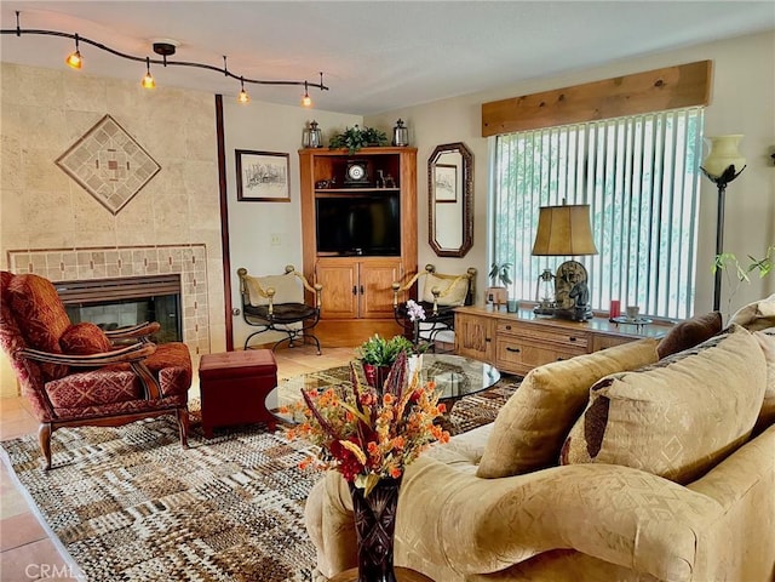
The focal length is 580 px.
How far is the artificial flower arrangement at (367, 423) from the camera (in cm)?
118.8
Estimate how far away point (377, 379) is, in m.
2.521
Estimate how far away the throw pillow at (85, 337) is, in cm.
326.4
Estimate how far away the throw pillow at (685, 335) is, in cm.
218.6
